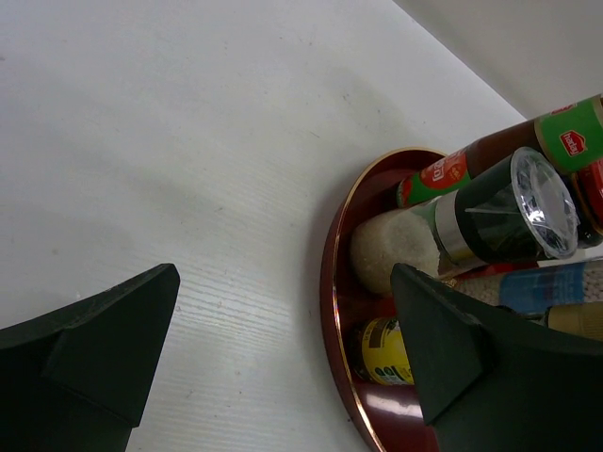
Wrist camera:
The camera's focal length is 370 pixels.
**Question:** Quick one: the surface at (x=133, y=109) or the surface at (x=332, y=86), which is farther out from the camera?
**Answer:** The surface at (x=332, y=86)

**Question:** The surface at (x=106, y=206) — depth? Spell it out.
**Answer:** Two hundred one millimetres

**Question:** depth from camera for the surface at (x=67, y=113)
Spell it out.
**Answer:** Two hundred four millimetres

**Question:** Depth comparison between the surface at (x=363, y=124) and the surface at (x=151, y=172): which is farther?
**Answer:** The surface at (x=363, y=124)

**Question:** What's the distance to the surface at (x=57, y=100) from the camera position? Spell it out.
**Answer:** Two hundred four millimetres

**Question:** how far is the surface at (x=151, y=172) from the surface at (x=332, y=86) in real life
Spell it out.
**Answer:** One hundred ninety-six millimetres

